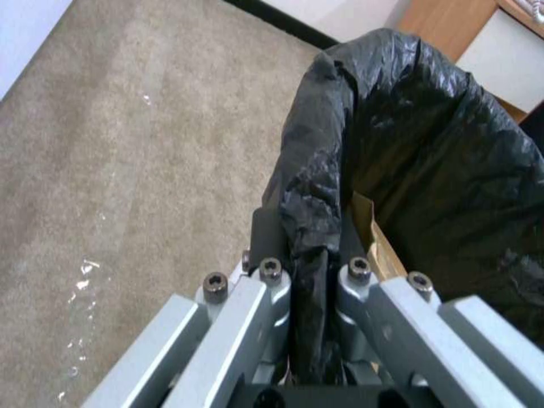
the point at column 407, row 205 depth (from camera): 21 centimetres.
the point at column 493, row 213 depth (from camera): 19 centimetres.
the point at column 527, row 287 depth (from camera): 19 centimetres.
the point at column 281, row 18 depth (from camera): 106 centimetres.
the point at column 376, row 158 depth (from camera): 19 centimetres.
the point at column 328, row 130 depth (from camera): 11 centimetres.
